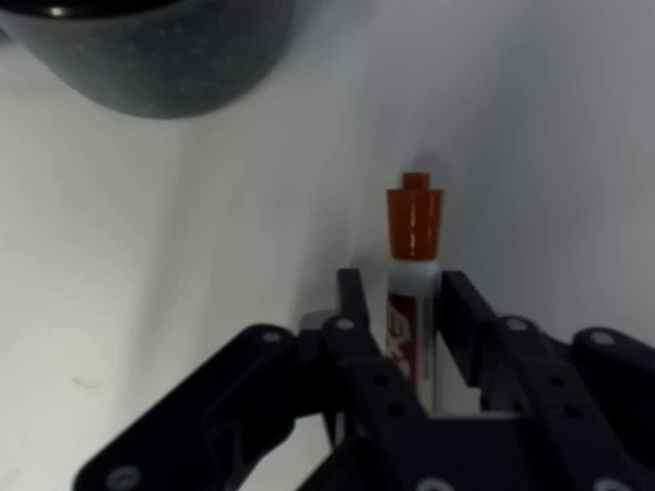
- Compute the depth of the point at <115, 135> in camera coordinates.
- 0.174 metres
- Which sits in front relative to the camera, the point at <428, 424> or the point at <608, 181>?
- the point at <428, 424>
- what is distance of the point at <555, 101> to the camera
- 0.198 metres
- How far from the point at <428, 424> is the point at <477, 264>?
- 0.116 metres
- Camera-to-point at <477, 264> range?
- 0.191 metres
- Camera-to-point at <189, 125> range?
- 0.178 metres
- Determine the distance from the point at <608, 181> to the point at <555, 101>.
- 0.038 metres
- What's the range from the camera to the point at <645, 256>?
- 0.201 metres
